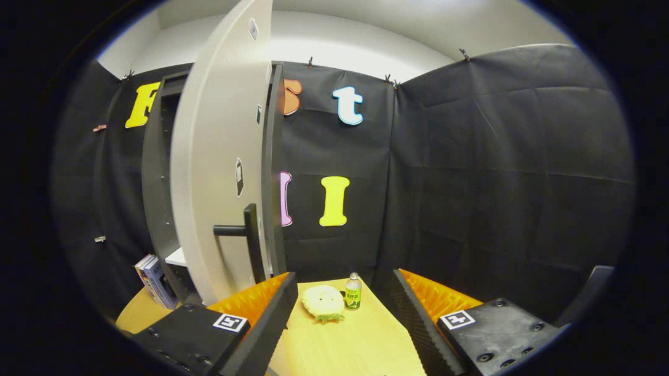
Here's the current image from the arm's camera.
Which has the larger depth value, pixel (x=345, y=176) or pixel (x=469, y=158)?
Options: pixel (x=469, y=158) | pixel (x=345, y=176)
pixel (x=345, y=176)
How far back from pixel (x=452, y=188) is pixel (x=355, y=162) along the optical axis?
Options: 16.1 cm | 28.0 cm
28.0 cm
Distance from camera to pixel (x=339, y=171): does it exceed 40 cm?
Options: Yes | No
Yes
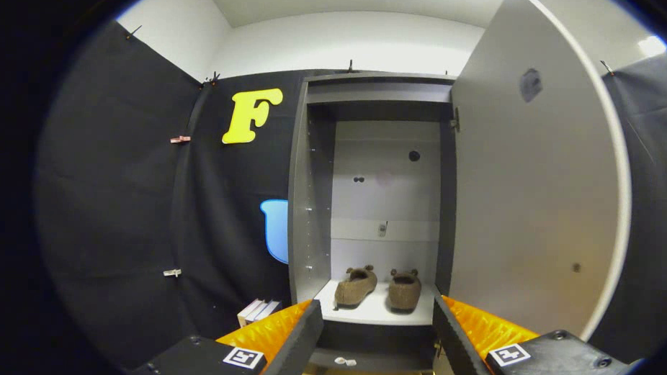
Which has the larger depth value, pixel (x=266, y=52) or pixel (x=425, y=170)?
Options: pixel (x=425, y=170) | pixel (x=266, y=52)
pixel (x=266, y=52)
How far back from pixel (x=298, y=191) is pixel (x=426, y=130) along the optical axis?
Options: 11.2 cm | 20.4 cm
20.4 cm
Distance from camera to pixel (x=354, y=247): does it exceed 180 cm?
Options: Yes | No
No
